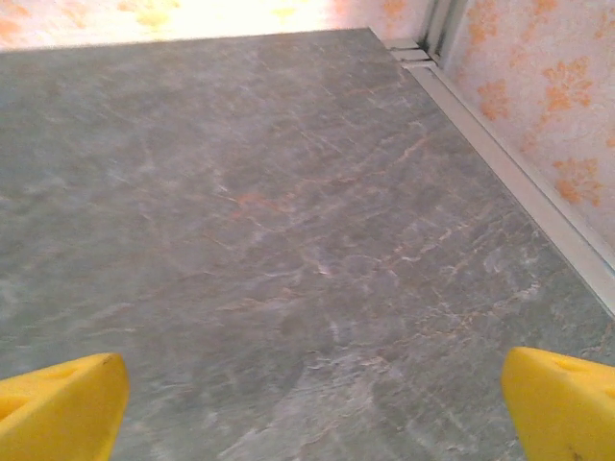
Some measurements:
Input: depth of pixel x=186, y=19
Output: Looks like 41.1 cm.
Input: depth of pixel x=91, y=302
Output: Looks like 21.8 cm.
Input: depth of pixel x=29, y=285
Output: Looks like 22.2 cm.
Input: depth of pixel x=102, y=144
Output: Looks like 30.4 cm.
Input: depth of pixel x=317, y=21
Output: Looks like 45.4 cm.
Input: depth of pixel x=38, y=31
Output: Looks like 38.0 cm.
